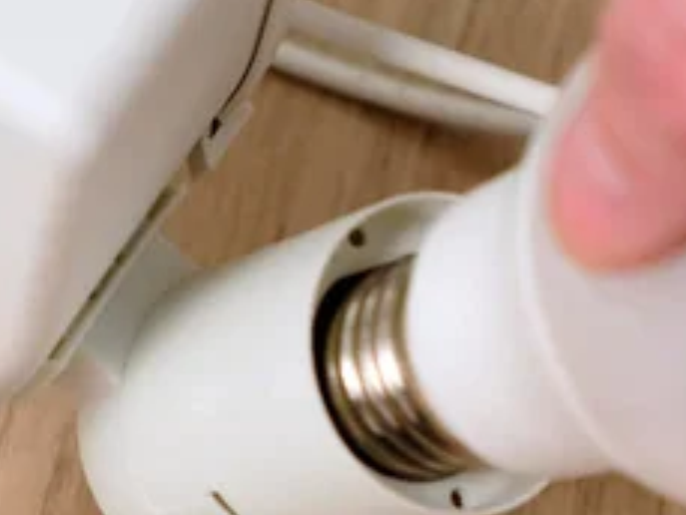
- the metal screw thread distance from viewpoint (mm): 325
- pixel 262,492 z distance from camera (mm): 347
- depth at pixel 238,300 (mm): 346
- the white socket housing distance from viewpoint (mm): 339
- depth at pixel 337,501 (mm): 342
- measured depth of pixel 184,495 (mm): 354
